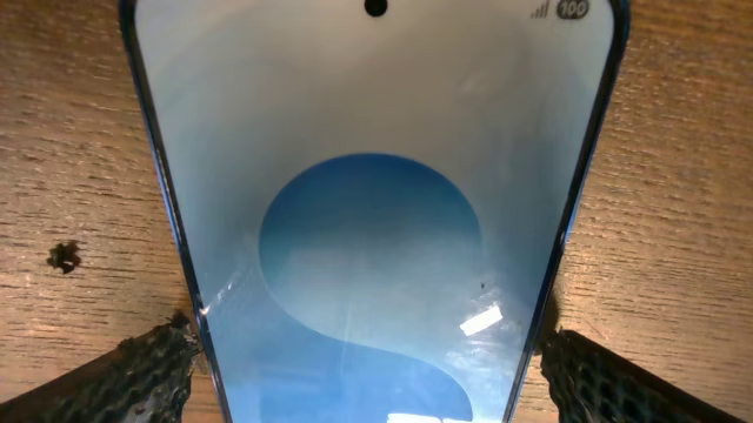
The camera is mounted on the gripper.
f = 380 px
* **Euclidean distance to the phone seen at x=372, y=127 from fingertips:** 5.6 centimeters
